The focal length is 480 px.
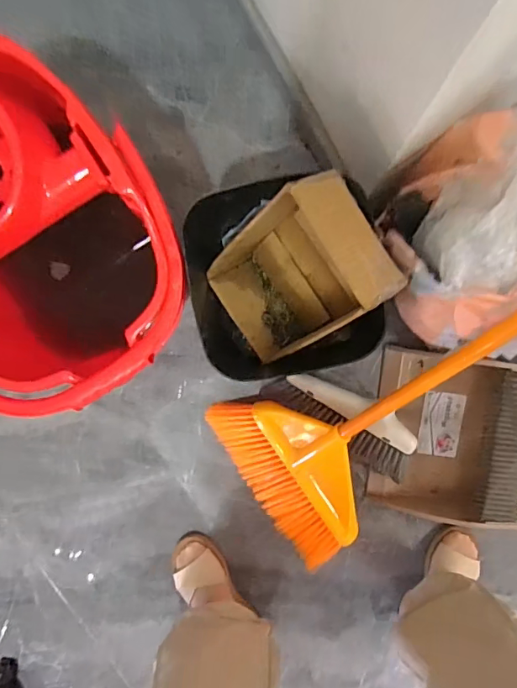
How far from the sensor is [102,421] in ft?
2.738

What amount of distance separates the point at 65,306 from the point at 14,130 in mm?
327

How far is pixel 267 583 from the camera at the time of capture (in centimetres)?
83.6

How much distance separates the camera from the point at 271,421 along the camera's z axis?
2.380 ft

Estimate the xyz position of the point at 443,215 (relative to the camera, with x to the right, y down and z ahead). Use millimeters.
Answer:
(202, -137, 526)

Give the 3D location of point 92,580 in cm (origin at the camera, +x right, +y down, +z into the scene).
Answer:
(-29.4, 42.5, 85.5)

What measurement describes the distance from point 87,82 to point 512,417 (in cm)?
83.9

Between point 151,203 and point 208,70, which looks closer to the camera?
point 151,203

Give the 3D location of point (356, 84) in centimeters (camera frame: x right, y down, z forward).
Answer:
(10.3, -26.4, 52.0)

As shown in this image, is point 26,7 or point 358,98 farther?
point 26,7

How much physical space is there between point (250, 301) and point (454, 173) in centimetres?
29.1

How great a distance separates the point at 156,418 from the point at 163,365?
0.093m

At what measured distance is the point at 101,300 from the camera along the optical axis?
2.760 feet

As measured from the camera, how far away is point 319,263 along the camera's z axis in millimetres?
582

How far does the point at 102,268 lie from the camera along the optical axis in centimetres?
83.9

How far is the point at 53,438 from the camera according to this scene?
841mm

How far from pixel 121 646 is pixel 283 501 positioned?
41.9 cm

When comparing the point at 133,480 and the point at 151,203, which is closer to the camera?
the point at 151,203

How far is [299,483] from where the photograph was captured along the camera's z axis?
0.745 meters

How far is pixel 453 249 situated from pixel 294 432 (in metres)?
0.349

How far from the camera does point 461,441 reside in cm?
81.1
